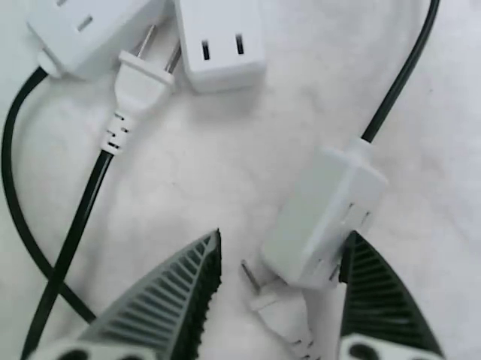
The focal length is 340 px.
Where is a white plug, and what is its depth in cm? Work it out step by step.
Location: (334, 200)
Edges: (287, 283), (368, 143)
Size in the image = sqrt((368 - 287)^2 + (283 - 143)^2) = 162 px
Real size ≈ 5.5 cm
Depth = focal length * real size / size in the image = 340 * 5.5 / 162 = 11.5 cm
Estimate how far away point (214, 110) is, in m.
0.130
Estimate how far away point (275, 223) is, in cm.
12.2
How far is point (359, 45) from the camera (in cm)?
12.3
